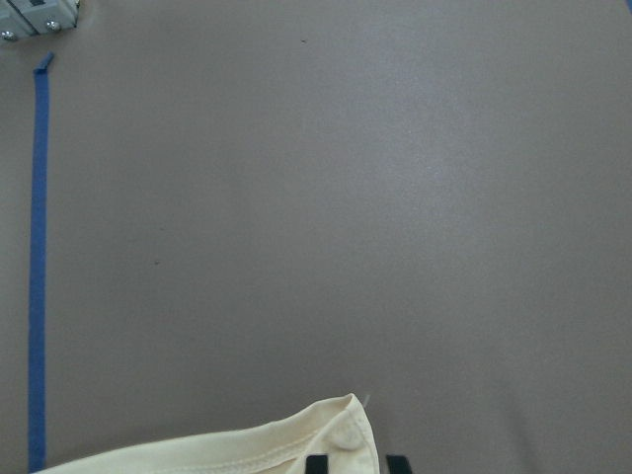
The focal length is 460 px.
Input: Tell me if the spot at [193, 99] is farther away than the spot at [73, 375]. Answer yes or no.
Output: Yes
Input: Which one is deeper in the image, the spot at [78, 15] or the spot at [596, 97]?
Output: spot at [78, 15]
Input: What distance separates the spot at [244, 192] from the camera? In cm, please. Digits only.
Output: 28.1
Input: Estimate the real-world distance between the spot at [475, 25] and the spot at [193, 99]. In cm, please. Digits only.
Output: 19.5
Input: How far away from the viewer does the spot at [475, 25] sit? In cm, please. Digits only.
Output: 30.3
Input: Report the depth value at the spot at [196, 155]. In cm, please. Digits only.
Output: 29.3
